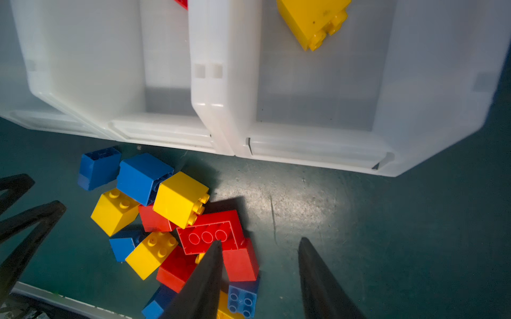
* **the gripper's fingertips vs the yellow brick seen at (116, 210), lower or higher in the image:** Lower
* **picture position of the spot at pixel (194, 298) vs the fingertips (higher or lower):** Lower
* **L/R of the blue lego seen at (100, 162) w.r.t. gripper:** Left
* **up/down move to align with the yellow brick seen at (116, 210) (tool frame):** Down: 5.5 cm
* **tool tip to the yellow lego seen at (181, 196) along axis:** 7.5 cm
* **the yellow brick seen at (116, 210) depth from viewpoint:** 19.4 cm
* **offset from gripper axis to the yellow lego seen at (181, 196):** Left: 7.0 cm / down: 2.8 cm
